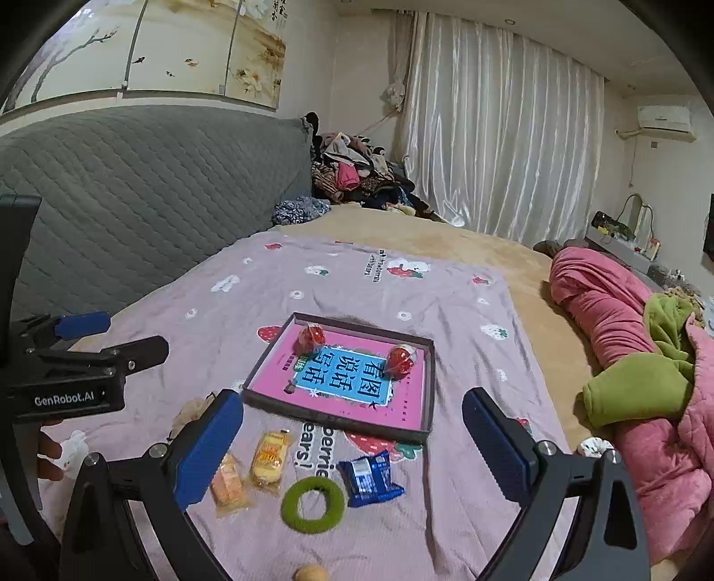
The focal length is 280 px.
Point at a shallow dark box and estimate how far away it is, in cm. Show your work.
Position in the image: (427, 385)
Edge pixels: (260, 357), (435, 395)
Size in pixels = √((435 − 260)² + (395 − 357)²) = 179 px
Physical size ≈ 31.9 cm
Depth = focal length × physical size / size in pixels = 280 × 31.9 / 179 = 49.9 cm
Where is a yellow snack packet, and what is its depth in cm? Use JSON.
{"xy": [269, 456], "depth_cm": 31.2}
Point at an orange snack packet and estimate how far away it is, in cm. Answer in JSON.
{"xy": [229, 485], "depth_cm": 26.8}
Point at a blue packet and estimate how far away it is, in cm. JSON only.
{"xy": [371, 477], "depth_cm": 30.5}
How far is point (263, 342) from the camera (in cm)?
54.7
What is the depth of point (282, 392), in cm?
44.6
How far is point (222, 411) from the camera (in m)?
0.092
